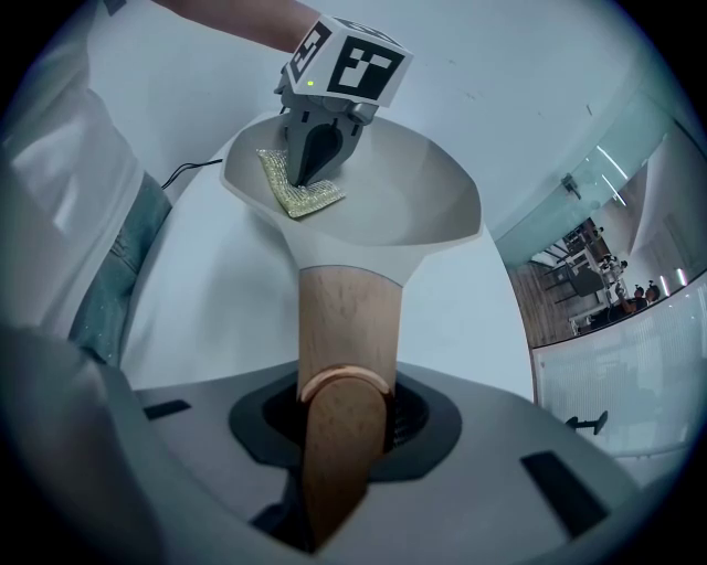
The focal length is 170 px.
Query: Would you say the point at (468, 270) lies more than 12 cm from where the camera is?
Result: yes
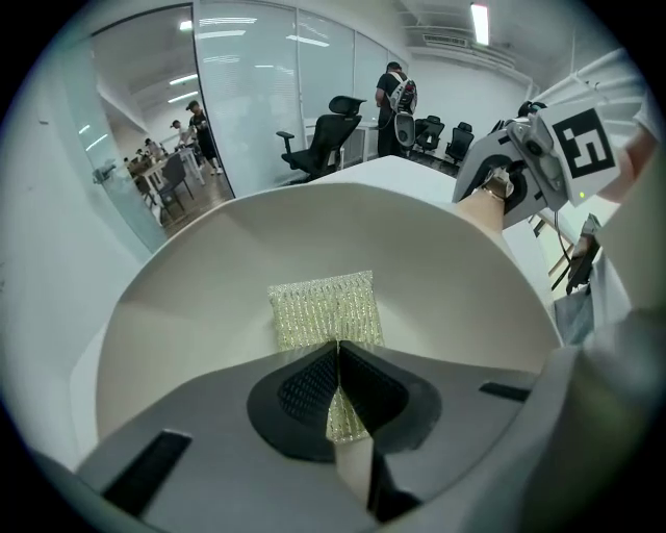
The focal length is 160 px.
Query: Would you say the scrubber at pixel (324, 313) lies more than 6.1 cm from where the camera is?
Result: yes
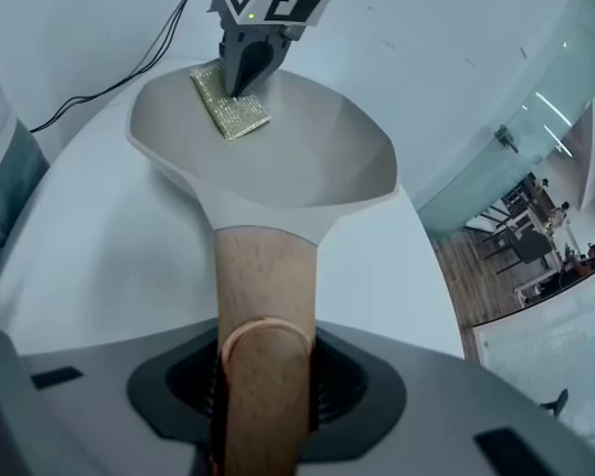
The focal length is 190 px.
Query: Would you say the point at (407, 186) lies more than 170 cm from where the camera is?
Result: no
